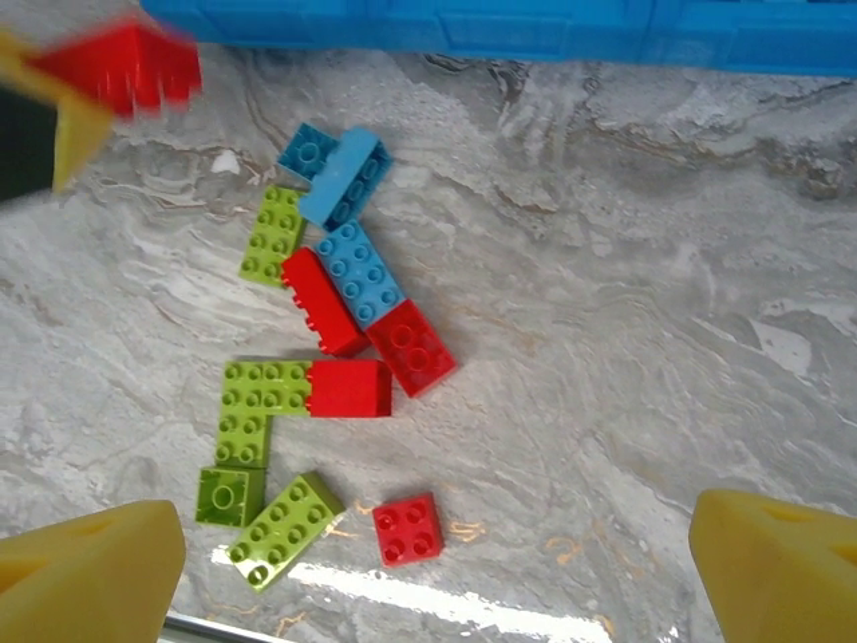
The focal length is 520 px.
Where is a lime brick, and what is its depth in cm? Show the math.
Pixel: (304, 509)
Endpoints: (242, 574), (326, 487)
Size in pixels = sqrt((326 - 242)**2 + (574 - 487)**2) = 121 px
Physical size ~ 6.6 cm
Depth = focal length * physical size / size in pixels = 520 * 6.6 / 121 = 28.4 cm
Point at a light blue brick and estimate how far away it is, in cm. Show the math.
Pixel: (367, 287)
Endpoints: (337, 287), (381, 260)
Size in pixels = sqrt((381 - 337)**2 + (287 - 260)**2) = 52 px
Physical size ~ 3.1 cm
Depth = focal length * physical size / size in pixels = 520 * 3.1 / 52 = 31.0 cm
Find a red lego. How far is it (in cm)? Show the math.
Pixel: (328, 318)
Endpoints: (307, 314), (337, 295)
Size in pixels = sqrt((337 - 307)**2 + (314 - 295)**2) = 36 px
Physical size ~ 2.1 cm
Depth = focal length * physical size / size in pixels = 520 * 2.1 / 36 = 30.3 cm
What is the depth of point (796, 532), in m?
0.07
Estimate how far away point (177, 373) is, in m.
0.34
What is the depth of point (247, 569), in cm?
29.2
